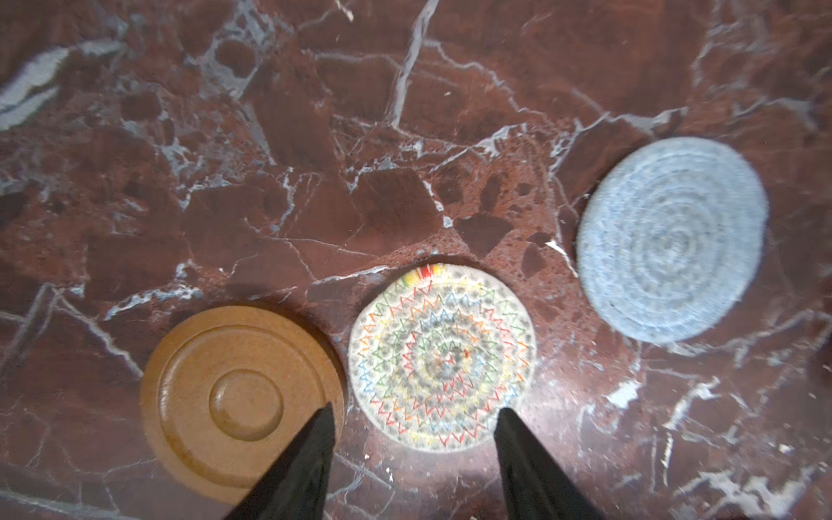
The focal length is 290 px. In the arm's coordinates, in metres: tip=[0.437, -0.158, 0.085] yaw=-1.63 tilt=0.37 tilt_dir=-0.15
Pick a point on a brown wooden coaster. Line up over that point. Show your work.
Brown wooden coaster: at (235, 401)
Where the gripper would land: (407, 342)
Gap right in the image ≈ -0.096 m
Gap up in the image ≈ -0.031 m
Image right, in the arm's axes = (cos(yaw), sin(yaw)) = (cos(-1.63), sin(-1.63)) = (-0.059, -0.998)
Image up, in the arm's axes = (-sin(yaw), cos(yaw)) = (0.998, -0.059)
Move = gap right * image right + gap up * image up = -0.096 * (-0.059, -0.998) + (-0.031) * (0.998, -0.059) = (-0.025, 0.098) m
Target = tip + move = (0.437, -0.158) + (-0.025, 0.098) = (0.412, -0.060) m
Distance to move = sqrt((-0.025)^2 + 0.098^2) = 0.101 m
Lined up already (within 0.02 m)? 0.101 >= 0.02, so no
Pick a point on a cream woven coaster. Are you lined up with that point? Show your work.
Cream woven coaster: at (443, 356)
Where the gripper would land: (407, 342)
Gap right in the image ≈ 0.020 m
Gap up in the image ≈ -0.009 m
Image right, in the arm's axes = (cos(yaw), sin(yaw)) = (cos(-1.63), sin(-1.63)) = (-0.059, -0.998)
Image up, in the arm's axes = (-sin(yaw), cos(yaw)) = (0.998, -0.059)
Move = gap right * image right + gap up * image up = 0.020 * (-0.059, -0.998) + (-0.009) * (0.998, -0.059) = (-0.010, -0.019) m
Target = tip + move = (0.437, -0.158) + (-0.010, -0.019) = (0.427, -0.177) m
Distance to move = sqrt((-0.010)^2 + (-0.019)^2) = 0.021 m
Lined up (within 0.02 m)? 0.021 >= 0.02, so no
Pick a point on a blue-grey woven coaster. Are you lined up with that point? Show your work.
Blue-grey woven coaster: at (670, 239)
Where the gripper would land: (407, 342)
Gap right in the image ≈ 0.147 m
Gap up in the image ≈ 0.053 m
Image right, in the arm's axes = (cos(yaw), sin(yaw)) = (cos(-1.63), sin(-1.63)) = (-0.059, -0.998)
Image up, in the arm's axes = (-sin(yaw), cos(yaw)) = (0.998, -0.059)
Move = gap right * image right + gap up * image up = 0.147 * (-0.059, -0.998) + 0.053 * (0.998, -0.059) = (0.044, -0.150) m
Target = tip + move = (0.437, -0.158) + (0.044, -0.150) = (0.481, -0.308) m
Distance to move = sqrt(0.044^2 + (-0.150)^2) = 0.156 m
Lined up (within 0.02 m)? 0.156 >= 0.02, so no
